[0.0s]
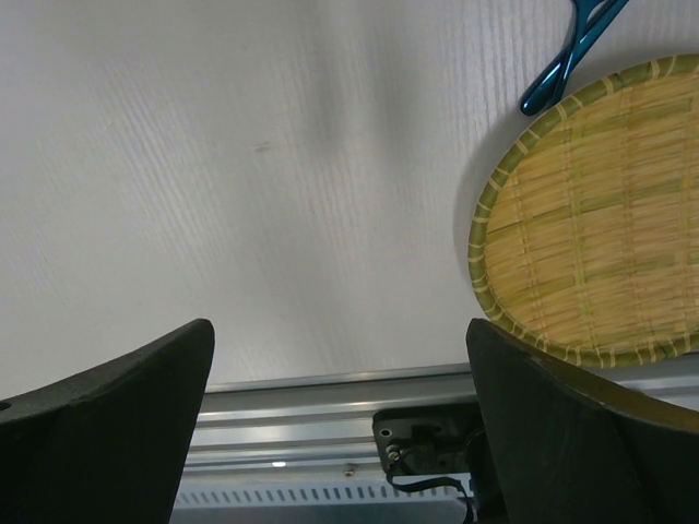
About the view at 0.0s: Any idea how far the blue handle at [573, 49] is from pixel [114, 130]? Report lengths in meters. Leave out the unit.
0.242
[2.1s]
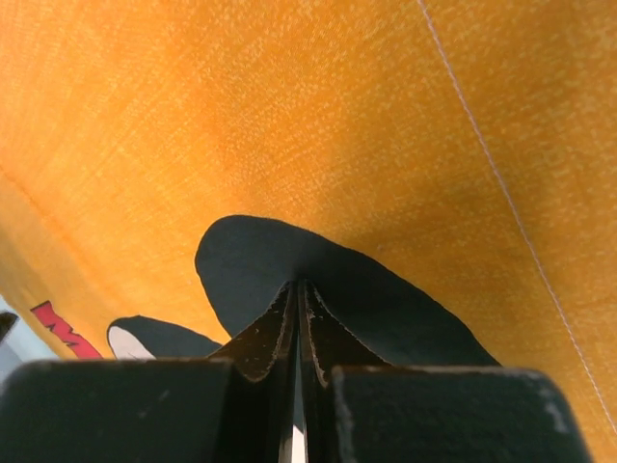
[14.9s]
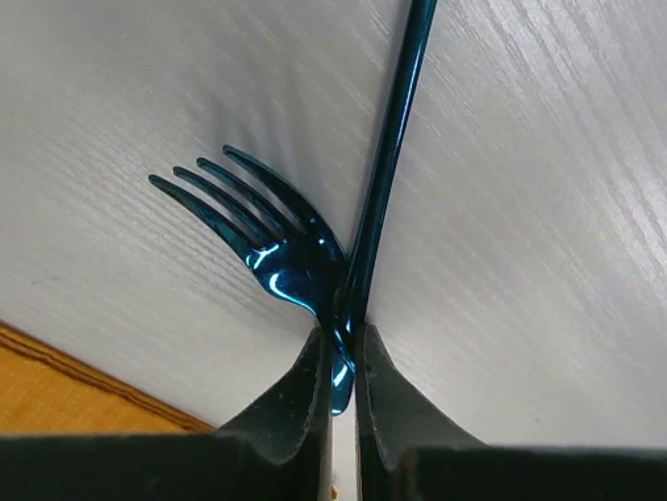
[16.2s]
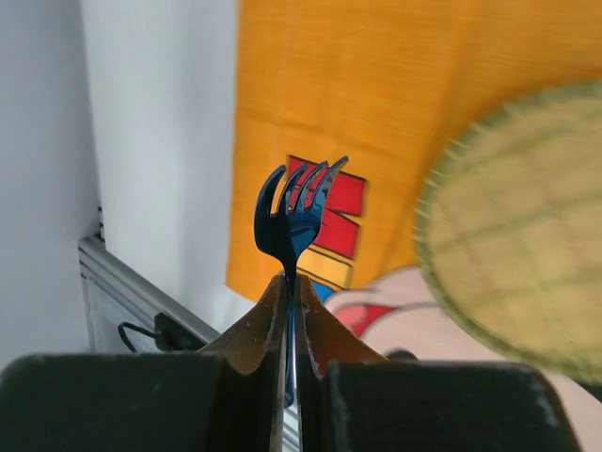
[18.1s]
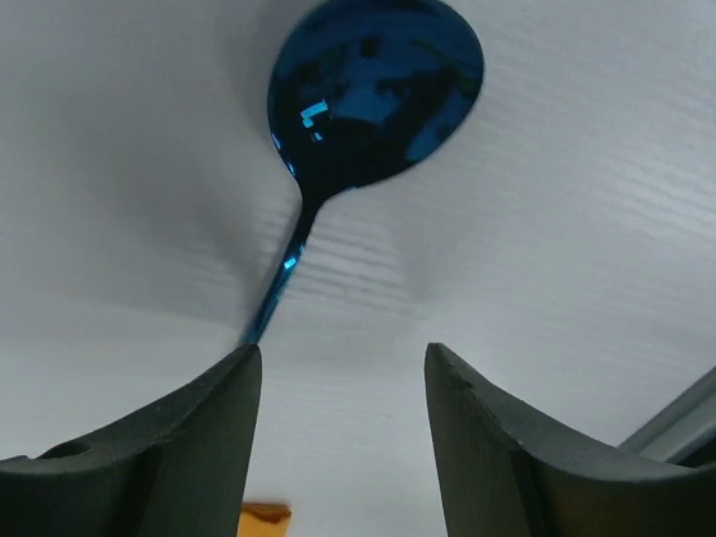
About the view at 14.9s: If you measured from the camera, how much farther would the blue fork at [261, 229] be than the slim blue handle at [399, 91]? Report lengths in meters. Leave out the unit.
0.020
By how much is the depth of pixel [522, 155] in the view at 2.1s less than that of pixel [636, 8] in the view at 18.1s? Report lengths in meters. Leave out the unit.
0.028
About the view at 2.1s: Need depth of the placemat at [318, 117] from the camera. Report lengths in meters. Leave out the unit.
0.098
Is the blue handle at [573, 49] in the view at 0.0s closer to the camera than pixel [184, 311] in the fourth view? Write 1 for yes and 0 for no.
1
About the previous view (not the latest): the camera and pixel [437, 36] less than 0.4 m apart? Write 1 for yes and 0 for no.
1
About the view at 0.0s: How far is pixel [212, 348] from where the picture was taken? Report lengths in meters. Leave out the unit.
0.149
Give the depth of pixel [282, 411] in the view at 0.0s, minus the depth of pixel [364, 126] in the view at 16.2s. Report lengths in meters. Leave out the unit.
0.078
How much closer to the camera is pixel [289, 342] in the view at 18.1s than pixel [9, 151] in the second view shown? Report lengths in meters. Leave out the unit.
0.038
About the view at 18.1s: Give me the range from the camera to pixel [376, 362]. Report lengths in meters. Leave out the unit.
0.172
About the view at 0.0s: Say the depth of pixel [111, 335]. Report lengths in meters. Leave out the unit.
0.318
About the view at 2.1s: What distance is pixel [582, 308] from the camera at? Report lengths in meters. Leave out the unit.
0.091
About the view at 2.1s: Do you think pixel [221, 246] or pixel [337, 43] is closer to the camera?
pixel [337, 43]
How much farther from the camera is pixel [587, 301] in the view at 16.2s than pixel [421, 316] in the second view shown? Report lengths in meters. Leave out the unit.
0.104
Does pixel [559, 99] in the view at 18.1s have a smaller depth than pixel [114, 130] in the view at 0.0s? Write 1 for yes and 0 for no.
1
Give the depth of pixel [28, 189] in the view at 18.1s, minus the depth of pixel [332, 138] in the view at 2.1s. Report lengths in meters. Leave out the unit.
0.022
